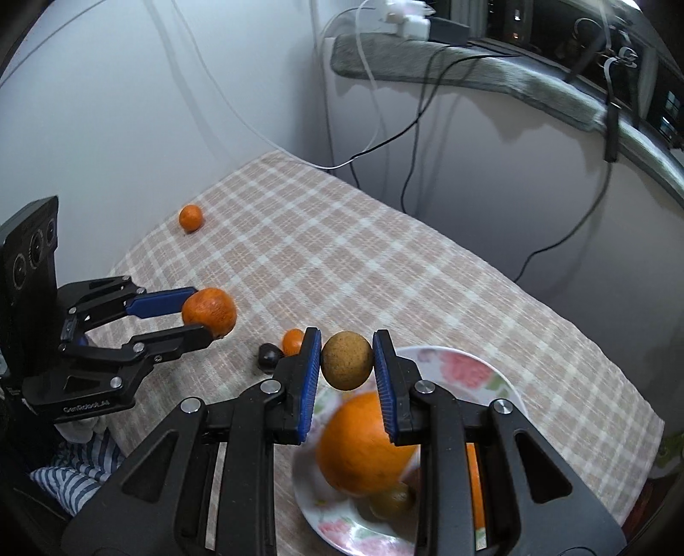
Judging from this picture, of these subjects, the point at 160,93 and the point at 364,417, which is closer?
the point at 364,417

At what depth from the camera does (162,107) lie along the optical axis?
258 millimetres

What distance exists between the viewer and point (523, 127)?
9.57 inches

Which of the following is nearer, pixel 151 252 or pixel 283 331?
pixel 283 331

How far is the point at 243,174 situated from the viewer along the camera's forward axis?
0.407 m

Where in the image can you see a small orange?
(293, 341)

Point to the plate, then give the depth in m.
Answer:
(492,377), 0.170 m

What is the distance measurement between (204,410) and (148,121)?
399mm

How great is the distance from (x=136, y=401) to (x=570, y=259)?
605 mm

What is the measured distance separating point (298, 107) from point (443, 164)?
297 millimetres

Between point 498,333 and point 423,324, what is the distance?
0.079 meters

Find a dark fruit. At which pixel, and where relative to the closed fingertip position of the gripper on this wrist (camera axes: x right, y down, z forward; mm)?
(269,356), offset (-64, 37, 80)

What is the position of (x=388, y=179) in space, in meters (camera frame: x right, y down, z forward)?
(0.089, -0.181, 0.504)

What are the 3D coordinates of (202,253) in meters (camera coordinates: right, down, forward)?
(-0.184, -0.021, 0.309)

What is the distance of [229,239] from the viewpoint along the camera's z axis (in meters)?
0.317

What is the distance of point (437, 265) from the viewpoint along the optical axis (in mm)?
272

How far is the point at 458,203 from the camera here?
41.3 cm

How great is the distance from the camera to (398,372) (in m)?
0.090

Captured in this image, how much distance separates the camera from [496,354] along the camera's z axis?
0.209m

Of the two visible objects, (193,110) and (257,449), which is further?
(193,110)
